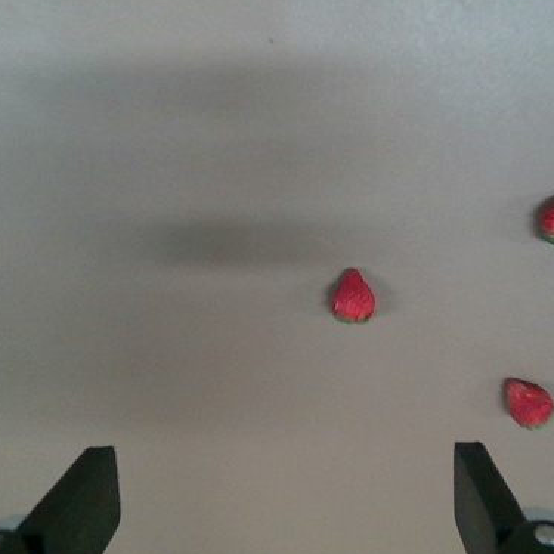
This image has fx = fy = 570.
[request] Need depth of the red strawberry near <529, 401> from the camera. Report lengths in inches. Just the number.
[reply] 15.9
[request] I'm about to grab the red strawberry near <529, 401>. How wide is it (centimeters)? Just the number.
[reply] 3.1
